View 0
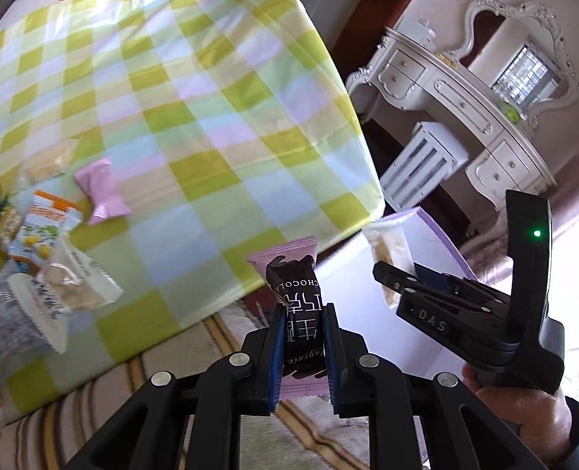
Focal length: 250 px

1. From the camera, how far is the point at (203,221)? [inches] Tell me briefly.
8.1 inches from the camera.
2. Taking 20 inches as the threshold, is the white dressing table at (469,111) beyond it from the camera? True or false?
True.
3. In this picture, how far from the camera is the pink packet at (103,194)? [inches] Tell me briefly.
Somewhere near 6.3 inches.
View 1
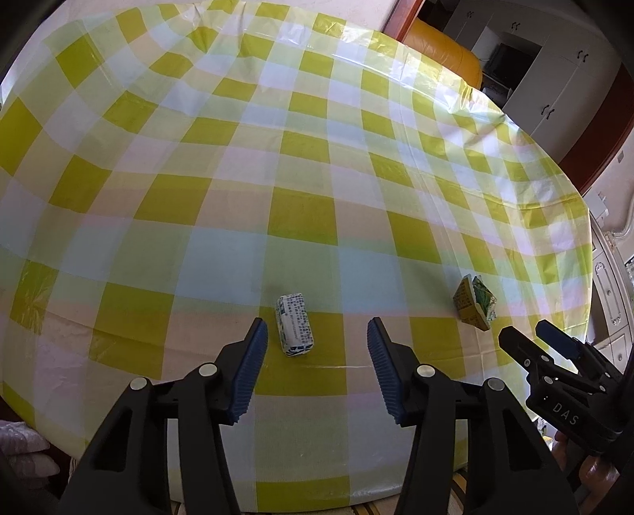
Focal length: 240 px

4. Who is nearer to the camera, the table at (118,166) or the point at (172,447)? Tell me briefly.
Going with the point at (172,447).
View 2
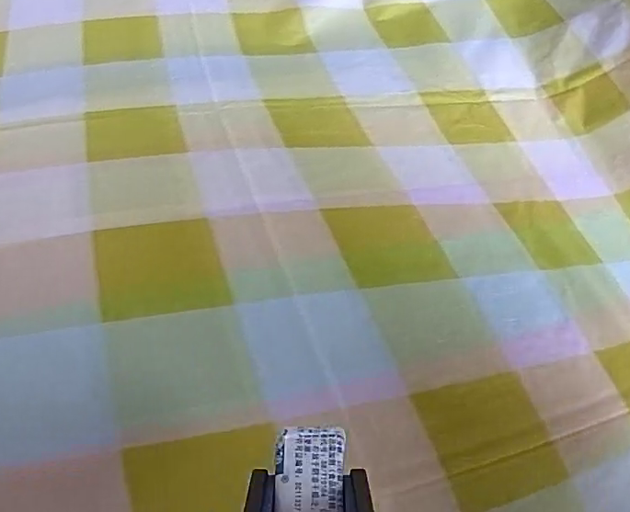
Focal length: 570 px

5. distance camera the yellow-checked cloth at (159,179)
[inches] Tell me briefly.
I'd estimate 11.3 inches.
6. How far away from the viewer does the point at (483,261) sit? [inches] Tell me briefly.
About 11.5 inches from the camera.
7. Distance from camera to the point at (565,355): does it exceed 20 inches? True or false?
False.
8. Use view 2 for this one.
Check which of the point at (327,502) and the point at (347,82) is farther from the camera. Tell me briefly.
The point at (347,82) is further away.
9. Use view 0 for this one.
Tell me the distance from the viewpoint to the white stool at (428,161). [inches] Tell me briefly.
The white stool at (428,161) sits about 39.7 inches away.
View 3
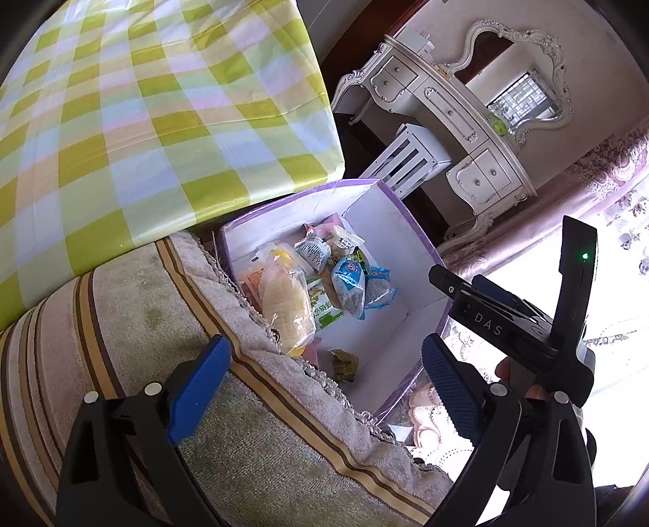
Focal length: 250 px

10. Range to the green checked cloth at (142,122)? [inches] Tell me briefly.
The camera is 7.0 inches from the green checked cloth at (142,122).
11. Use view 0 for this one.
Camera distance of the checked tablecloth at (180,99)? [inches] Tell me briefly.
11.1 inches.
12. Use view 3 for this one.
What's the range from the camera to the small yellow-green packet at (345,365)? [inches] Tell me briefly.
It's about 12.6 inches away.
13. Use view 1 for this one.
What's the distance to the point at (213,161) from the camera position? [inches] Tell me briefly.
I'd say 8.2 inches.
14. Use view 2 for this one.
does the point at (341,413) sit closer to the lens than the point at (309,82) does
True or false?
True.
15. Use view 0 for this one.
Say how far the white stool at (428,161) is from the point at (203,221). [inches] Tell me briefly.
approx 44.0 inches
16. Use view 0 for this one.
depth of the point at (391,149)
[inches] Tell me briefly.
I'd say 66.8 inches.
